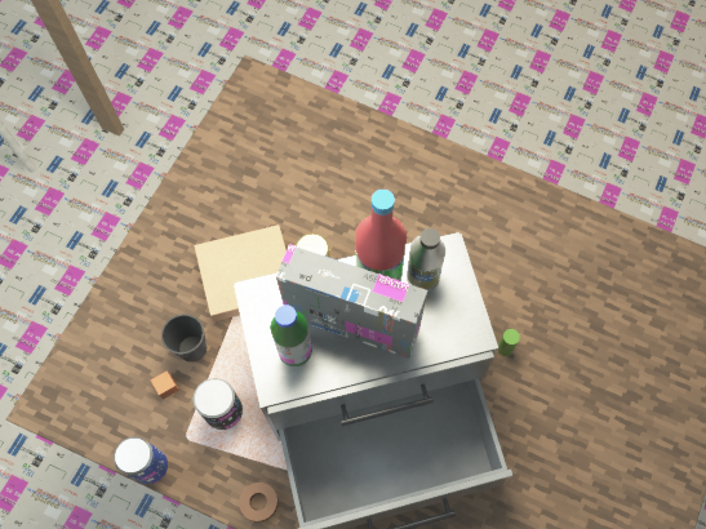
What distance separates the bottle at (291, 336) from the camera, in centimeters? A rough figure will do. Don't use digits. one hundred fourteen centimetres
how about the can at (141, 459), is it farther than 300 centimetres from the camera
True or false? false
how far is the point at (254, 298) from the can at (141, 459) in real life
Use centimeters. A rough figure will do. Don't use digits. thirty-five centimetres
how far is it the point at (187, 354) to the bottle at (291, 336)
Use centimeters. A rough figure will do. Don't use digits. forty centimetres
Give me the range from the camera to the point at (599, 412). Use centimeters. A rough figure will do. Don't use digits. one hundred fifty centimetres
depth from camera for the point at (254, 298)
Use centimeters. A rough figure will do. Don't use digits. one hundred thirty-one centimetres
